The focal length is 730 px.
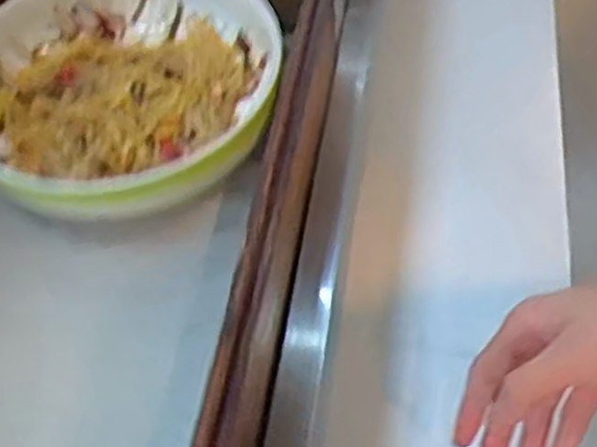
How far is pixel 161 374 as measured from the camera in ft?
1.537

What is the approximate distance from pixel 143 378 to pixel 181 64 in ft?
0.889

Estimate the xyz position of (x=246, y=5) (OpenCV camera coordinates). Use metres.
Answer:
(-0.042, -0.175, 0.591)

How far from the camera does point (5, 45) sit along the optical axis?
596mm

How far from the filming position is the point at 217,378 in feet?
1.285

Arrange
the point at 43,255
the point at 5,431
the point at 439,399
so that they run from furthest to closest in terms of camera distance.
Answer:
the point at 439,399, the point at 43,255, the point at 5,431

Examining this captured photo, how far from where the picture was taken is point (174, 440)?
0.439m

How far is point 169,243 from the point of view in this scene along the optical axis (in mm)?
524

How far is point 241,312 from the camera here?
413 millimetres

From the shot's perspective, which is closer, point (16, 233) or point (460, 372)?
point (16, 233)

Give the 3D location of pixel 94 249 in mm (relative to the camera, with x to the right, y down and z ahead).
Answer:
(-144, 18, 513)

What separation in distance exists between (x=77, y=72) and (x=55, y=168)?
97mm

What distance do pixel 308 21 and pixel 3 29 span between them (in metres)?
0.246

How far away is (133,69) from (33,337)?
0.799 ft

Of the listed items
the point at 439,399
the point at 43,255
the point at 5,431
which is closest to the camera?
the point at 5,431

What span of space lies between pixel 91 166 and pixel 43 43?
0.142 meters

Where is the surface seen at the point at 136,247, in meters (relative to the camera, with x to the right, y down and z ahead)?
(-0.115, 0.017, 0.518)

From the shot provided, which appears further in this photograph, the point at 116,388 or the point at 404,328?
the point at 404,328

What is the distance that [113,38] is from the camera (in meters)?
0.634

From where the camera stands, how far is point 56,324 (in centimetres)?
49.0

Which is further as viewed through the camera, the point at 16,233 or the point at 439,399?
the point at 439,399

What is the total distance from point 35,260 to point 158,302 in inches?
3.69

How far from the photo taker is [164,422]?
451 mm
